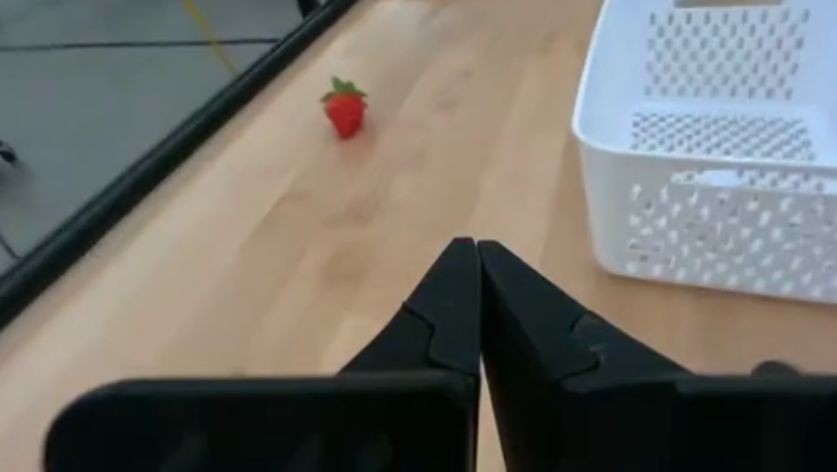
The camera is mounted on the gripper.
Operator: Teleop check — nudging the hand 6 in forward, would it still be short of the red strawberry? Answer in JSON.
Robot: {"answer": true}
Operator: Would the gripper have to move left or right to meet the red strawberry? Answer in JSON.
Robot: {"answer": "left"}
